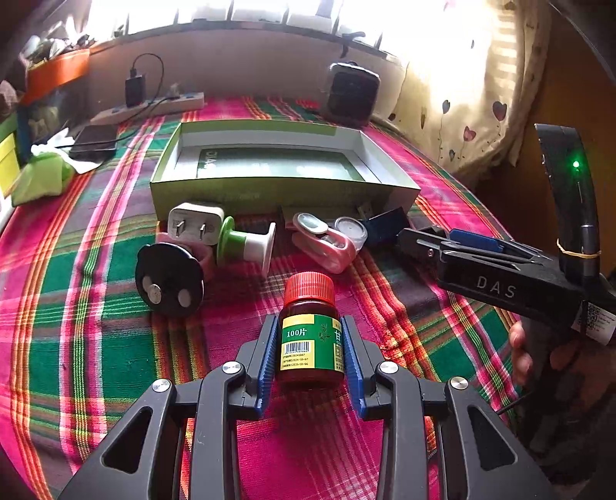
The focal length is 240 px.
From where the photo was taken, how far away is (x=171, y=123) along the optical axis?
298 millimetres

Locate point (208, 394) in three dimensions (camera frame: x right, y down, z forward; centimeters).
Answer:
(-3.1, 4.2, 6.2)

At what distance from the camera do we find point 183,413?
0.202 feet

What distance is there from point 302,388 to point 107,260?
0.515 ft

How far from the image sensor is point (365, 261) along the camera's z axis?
0.582 feet

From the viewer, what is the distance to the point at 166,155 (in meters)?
0.171

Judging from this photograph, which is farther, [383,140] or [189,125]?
[383,140]

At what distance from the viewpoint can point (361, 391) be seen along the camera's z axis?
0.231 feet

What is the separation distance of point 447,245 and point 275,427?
0.135 meters

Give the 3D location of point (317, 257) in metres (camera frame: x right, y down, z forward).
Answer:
(0.007, -0.003, 0.161)

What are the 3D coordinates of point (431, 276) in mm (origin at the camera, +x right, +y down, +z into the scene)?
(106, 13, 183)

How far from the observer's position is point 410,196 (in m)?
0.216

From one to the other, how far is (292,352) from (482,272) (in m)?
0.095

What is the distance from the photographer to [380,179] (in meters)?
0.271

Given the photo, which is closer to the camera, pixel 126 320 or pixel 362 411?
pixel 362 411

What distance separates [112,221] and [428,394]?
0.238m

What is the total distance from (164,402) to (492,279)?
141 millimetres

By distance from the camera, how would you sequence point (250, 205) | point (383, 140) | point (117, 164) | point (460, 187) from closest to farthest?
point (250, 205) < point (117, 164) < point (460, 187) < point (383, 140)

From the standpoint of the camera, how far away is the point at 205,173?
0.209 m

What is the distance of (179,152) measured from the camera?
0.224 meters

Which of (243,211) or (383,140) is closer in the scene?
(243,211)

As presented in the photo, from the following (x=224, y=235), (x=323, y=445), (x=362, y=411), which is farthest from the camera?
(x=224, y=235)

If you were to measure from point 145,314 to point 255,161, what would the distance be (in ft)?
0.637
